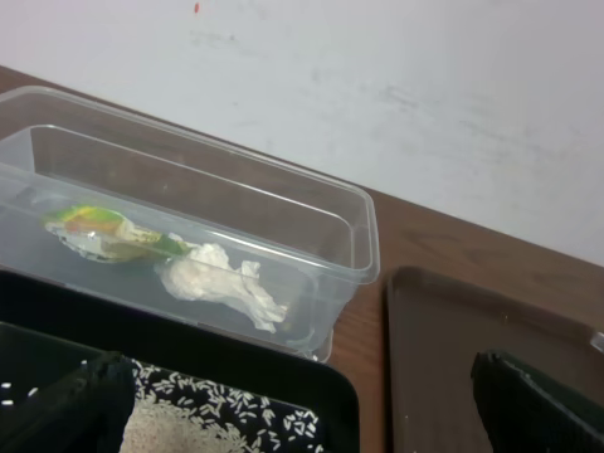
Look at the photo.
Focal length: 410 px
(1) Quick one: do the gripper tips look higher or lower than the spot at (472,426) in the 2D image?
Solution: In the 2D image, the gripper tips appear higher than the spot at (472,426).
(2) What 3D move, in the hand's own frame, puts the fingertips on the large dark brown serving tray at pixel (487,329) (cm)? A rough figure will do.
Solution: It's 20 cm right, 22 cm down and 27 cm forward in the gripper's frame.
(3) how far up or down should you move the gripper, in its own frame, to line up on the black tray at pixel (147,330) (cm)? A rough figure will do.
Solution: For the arm to point straight at the black tray at pixel (147,330), its up/down shift in gripper coordinates is 11 cm down.
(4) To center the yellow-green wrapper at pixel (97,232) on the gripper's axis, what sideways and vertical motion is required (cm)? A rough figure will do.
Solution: The in-plane displacement from the gripper axis to the yellow-green wrapper at pixel (97,232) amounts to 14 cm left and 6 cm down.
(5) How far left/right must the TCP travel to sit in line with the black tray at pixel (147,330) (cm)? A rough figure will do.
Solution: Approximately 10 cm left.
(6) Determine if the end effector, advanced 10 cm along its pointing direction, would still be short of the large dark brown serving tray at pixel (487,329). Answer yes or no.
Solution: Yes.
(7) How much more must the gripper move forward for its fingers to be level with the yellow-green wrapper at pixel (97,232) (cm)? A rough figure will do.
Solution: About 18 cm.
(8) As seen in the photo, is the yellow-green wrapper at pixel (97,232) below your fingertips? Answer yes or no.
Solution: No.
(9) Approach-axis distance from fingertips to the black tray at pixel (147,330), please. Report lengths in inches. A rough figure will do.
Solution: Approx. 6 in.
